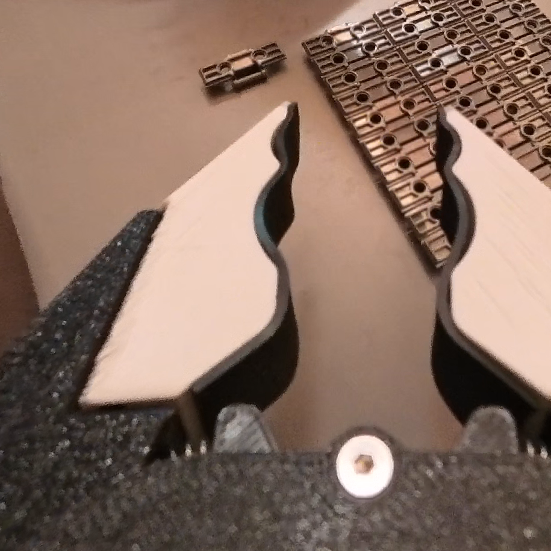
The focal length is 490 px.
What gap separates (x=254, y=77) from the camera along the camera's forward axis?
209 mm

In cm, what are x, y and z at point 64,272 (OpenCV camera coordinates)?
(-7.3, -0.5, 19.9)

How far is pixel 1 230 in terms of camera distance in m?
0.20

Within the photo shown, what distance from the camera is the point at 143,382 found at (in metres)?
0.07

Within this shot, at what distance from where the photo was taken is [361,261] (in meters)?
0.18

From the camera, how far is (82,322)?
0.271 feet

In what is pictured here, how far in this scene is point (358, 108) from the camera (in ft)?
0.63

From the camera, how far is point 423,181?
178mm

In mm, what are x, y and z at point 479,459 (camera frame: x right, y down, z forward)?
(23, 19, 55)

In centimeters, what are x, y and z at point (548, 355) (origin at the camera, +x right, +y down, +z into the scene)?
(3.8, 1.1, 6.6)

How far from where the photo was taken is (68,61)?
231mm

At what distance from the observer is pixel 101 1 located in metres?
0.24
